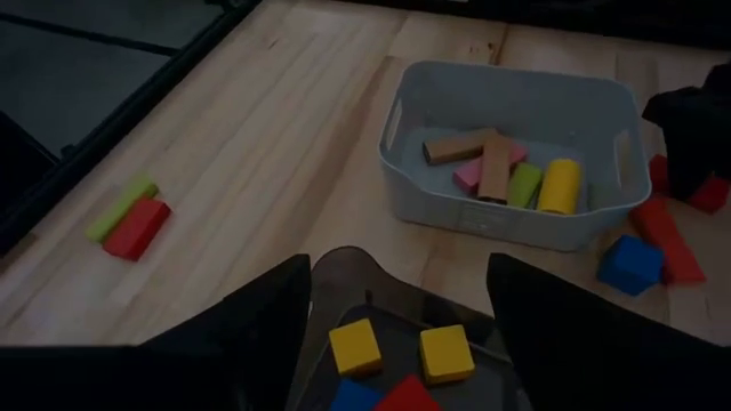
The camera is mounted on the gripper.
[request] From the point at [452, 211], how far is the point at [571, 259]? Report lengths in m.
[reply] 0.112
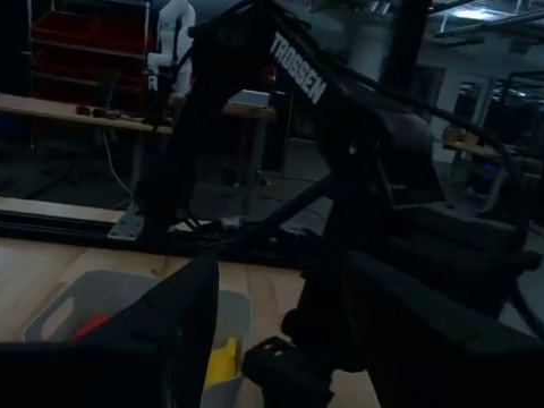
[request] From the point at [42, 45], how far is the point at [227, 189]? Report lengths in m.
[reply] 2.292
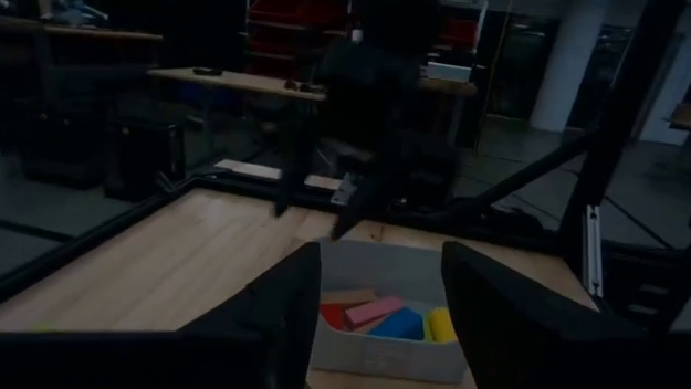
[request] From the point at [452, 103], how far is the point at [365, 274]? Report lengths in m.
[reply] 2.806
